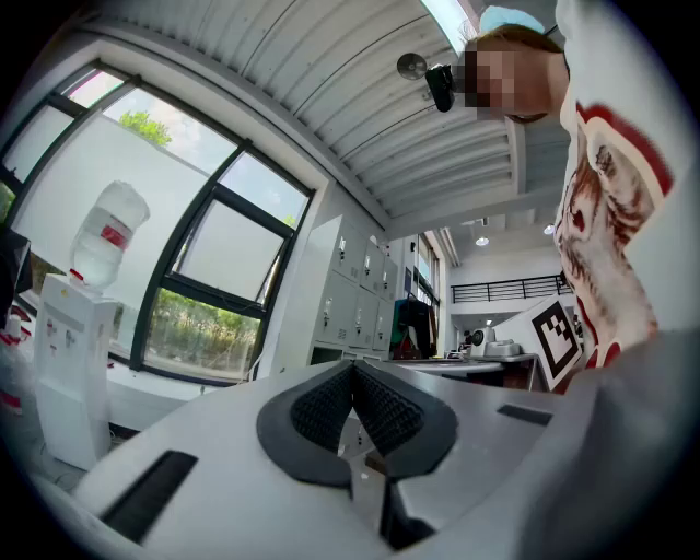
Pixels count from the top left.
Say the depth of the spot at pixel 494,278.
4313 mm
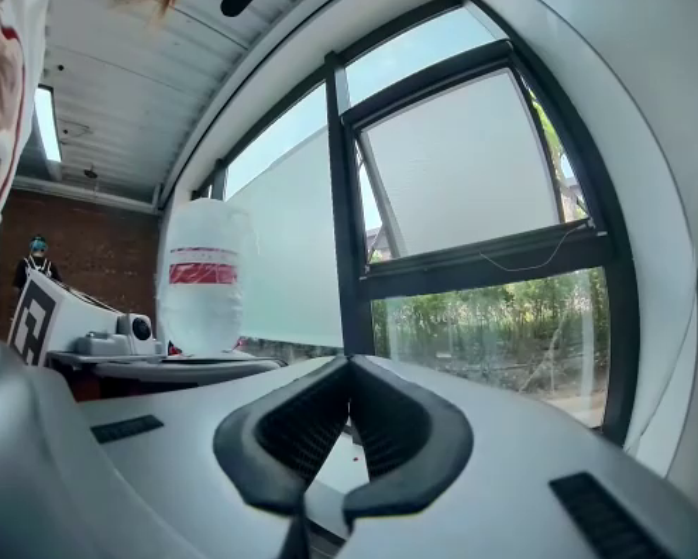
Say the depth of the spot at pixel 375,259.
900 mm
